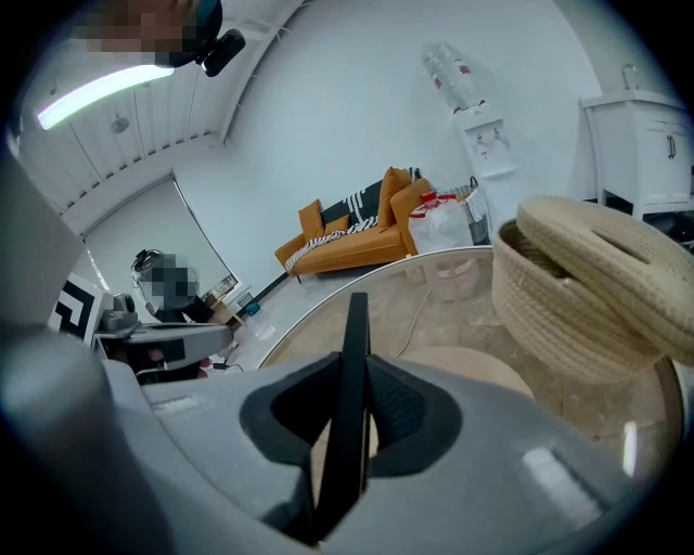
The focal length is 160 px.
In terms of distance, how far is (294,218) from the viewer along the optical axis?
2.446 meters

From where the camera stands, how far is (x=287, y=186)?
6.904 ft

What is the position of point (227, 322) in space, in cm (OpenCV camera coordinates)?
(-188.9, 79.6, 211.9)

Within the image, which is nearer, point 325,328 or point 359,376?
point 359,376

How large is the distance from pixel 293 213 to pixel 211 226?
4.433 feet

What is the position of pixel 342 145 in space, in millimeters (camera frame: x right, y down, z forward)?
(-77, -1243, 1395)

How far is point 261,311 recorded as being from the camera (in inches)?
81.87

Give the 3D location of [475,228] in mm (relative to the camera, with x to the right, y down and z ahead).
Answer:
(685, -233, 752)

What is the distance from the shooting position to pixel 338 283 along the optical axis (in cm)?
159.3

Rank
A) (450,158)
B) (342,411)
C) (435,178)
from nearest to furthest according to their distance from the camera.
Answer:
(342,411)
(450,158)
(435,178)

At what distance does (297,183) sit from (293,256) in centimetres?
98.6

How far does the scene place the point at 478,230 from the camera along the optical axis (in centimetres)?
76.0

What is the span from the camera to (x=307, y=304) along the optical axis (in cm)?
156.7

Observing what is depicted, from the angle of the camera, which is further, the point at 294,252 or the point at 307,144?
the point at 294,252

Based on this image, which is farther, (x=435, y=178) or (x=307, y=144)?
(x=307, y=144)

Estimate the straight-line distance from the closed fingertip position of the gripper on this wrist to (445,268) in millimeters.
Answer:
310

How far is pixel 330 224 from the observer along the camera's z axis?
1.909 m

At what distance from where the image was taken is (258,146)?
1.902 metres

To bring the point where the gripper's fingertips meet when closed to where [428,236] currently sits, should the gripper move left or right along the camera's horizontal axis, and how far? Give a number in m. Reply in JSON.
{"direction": "right", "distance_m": 0.335}

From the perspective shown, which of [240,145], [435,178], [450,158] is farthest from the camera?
[240,145]

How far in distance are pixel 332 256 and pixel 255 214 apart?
2100mm

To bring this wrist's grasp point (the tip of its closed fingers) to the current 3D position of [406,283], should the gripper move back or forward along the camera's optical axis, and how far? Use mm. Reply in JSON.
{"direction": "forward", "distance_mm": 271}

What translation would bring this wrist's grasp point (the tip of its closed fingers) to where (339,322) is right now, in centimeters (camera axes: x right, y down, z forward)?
(-1.8, 7.4, 28.6)

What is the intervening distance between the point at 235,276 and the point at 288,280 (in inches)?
34.85

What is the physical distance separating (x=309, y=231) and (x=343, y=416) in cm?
220.1

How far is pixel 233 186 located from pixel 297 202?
4.313 ft

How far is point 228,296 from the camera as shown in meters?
2.242
